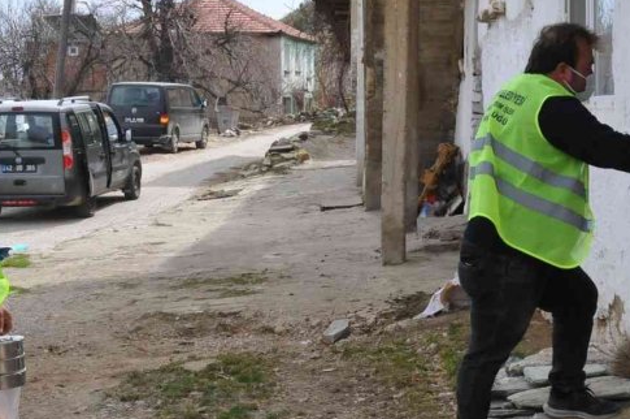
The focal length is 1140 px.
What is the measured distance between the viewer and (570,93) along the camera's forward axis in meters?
4.36

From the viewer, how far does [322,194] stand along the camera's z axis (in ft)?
58.5

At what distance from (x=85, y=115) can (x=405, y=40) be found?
8.48 metres

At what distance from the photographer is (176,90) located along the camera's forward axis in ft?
97.7

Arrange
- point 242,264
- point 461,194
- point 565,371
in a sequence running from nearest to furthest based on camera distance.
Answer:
point 565,371 < point 242,264 < point 461,194

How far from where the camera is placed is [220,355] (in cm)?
754

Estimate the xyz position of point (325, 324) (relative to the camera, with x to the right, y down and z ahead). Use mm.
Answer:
(76, 831, 8261)

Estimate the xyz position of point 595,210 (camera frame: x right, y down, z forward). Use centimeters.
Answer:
(152, 0, 612)

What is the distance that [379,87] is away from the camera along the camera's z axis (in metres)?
15.3

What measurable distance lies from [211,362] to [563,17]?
306 cm

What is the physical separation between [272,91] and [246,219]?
32841 millimetres

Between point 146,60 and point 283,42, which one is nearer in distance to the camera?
point 146,60

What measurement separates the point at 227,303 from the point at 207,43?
34662 mm

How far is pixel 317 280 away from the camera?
1001 centimetres

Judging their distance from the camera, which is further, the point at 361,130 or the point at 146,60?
the point at 146,60

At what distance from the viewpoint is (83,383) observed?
706 cm

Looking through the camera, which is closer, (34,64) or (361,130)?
(361,130)

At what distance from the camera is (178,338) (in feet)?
27.1

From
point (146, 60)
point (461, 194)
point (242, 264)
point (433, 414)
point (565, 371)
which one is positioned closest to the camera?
point (565, 371)

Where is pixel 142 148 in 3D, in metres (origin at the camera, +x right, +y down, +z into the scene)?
(-4.51, -1.58, 30.02)

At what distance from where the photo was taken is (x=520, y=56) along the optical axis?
27.5ft

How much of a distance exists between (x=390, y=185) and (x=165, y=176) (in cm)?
1451

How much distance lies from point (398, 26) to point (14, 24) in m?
33.8
